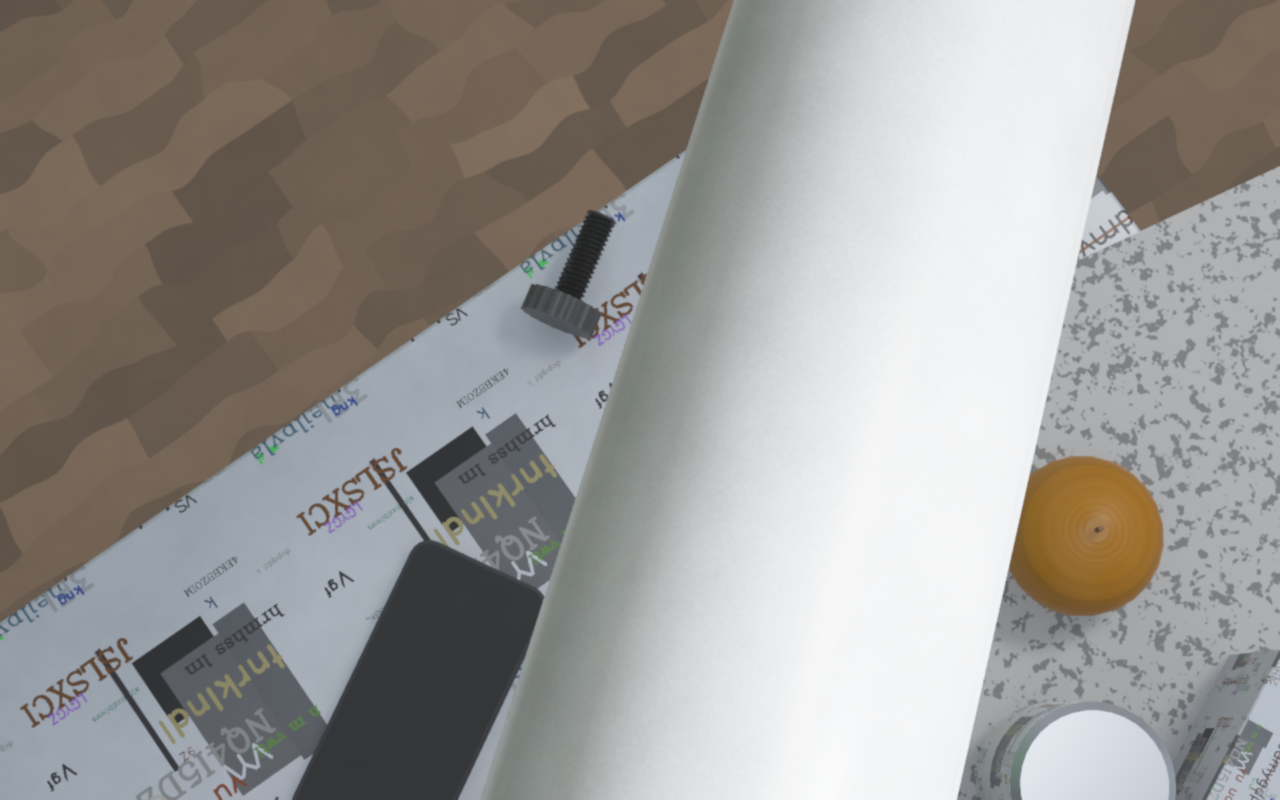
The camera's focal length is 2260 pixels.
Operator: Could you check if pixel <1142, 739> is closer to the camera than 78 inches?
Robot: Yes
Operator: Work out how far pixel <662, 275> is from the camera's viewpoint. Give it in inches. Reply in plain English.
Robot: The distance from the camera to pixel <662, 275> is 17.0 inches.
Operator: What's the camera's distance to the bolt at pixel <573, 283> in inches? Reply in plain English.
Robot: The camera is separated from the bolt at pixel <573, 283> by 44.1 inches.
Operator: what is distance of pixel <81, 61> to the camera
Give it in inches. Reply in plain English.
Robot: The distance between the lens and pixel <81, 61> is 72.9 inches.
Operator: From the camera, how far is pixel <1274, 161> in inches? Reply in plain English.
Robot: The z-distance from the camera to pixel <1274, 161> is 72.6 inches.
Operator: Identify the one closer to the camera: pixel <371, 408> or pixel <877, 558>. Reply in plain English.
Robot: The nearer to the camera, of pixel <371, 408> and pixel <877, 558>, is pixel <877, 558>.
Operator: what is distance between the bolt at pixel <573, 283> and pixel <945, 250>
Give it in inches. Reply in plain English.
Robot: The vector from the bolt at pixel <573, 283> to pixel <945, 250> has a length of 27.9 inches.
Operator: How far would I have to move to get from pixel <1274, 161> to pixel <81, 61> in a straight line in inches? Reply in plain English.
Robot: The Euclidean distance from pixel <1274, 161> to pixel <81, 61> measures 38.6 inches.
